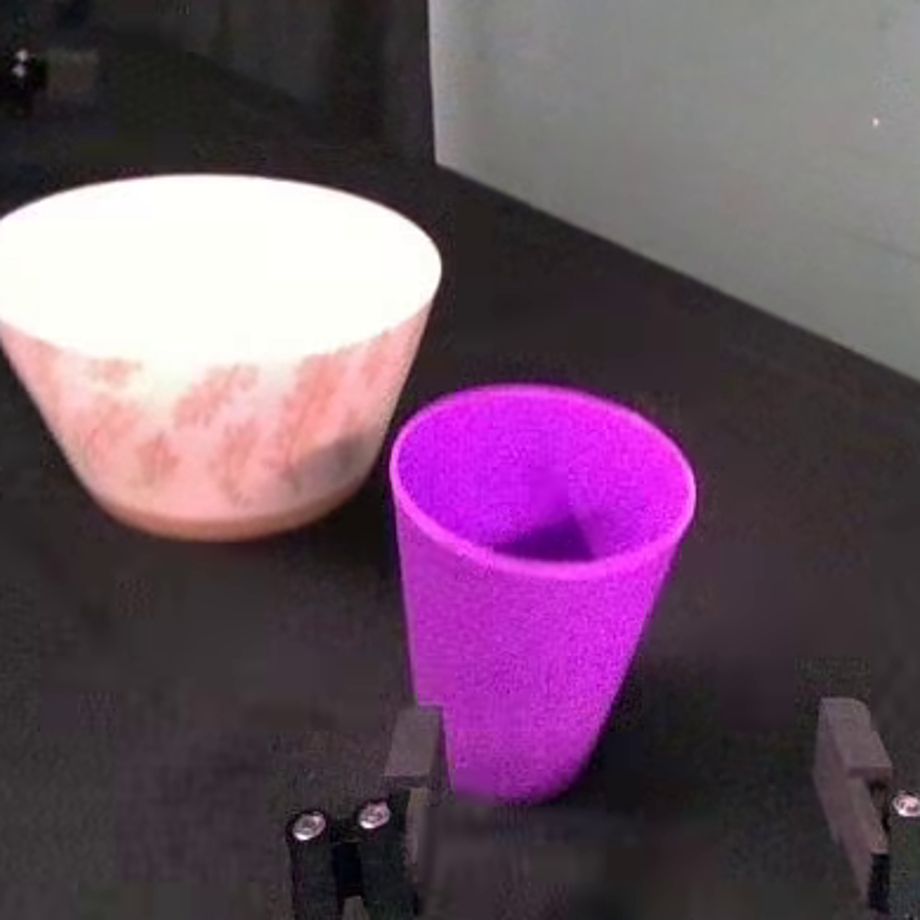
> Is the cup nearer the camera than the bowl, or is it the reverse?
The cup.
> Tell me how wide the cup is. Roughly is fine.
56 mm.
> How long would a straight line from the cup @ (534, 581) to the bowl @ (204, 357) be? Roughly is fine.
110 mm.
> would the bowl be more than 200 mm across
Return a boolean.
False
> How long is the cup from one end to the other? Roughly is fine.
95 mm.
